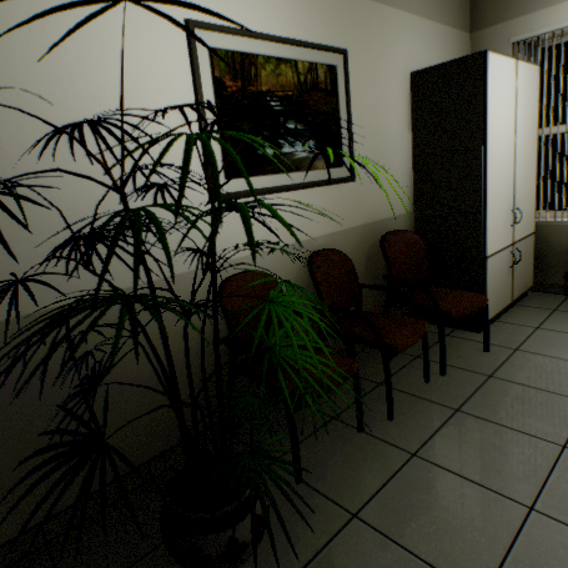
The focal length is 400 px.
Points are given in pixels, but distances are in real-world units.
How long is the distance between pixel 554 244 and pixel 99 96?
4.20 meters

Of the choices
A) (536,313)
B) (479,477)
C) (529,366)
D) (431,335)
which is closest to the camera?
(479,477)

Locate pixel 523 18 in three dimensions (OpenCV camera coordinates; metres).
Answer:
(2.17, -2.44, 3.75)

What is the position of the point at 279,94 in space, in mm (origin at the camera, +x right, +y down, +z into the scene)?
(-41, -1144, 2355)

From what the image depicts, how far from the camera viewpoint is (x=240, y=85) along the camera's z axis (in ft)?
7.05

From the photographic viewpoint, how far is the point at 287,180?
2490 millimetres

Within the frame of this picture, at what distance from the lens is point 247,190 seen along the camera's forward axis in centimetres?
226

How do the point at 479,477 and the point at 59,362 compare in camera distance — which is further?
the point at 479,477

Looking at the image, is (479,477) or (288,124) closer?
(479,477)

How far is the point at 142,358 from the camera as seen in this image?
76.5 inches

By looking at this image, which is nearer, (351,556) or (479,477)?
(351,556)

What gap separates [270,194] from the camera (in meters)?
2.38

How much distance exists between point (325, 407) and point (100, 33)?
91.2 inches

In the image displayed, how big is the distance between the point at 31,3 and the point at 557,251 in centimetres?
453

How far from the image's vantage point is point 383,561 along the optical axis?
1.56m

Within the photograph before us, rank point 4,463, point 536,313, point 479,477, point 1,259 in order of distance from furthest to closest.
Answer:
point 536,313
point 479,477
point 4,463
point 1,259

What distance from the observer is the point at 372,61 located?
299cm

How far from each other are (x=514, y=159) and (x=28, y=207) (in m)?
3.59

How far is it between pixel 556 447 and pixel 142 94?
2599 millimetres

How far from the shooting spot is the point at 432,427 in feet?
7.53

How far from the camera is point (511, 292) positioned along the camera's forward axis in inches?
147

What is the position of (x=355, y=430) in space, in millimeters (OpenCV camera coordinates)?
(385, 813, 2319)

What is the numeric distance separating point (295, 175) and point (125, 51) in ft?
3.91
